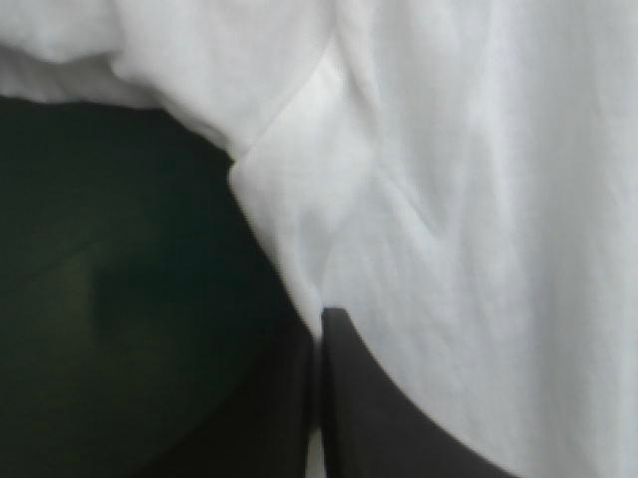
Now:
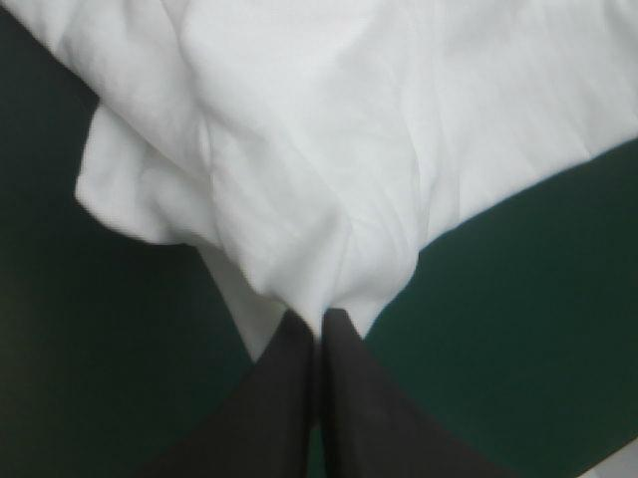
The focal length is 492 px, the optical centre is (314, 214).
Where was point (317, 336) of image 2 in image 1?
on the gripper
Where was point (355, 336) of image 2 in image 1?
on the gripper
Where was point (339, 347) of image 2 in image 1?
on the gripper
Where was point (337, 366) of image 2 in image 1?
on the gripper
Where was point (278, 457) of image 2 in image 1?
on the gripper
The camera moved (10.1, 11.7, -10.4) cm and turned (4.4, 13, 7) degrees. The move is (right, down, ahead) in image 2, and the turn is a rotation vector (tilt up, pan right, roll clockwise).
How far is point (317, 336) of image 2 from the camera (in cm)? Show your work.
Match in image 1: it moves with the camera, so can't triangulate
Depth by eye ≈ 10.2 cm
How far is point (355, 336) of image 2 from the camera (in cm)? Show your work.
Match in image 1: it moves with the camera, so can't triangulate
Depth by eye ≈ 10.0 cm
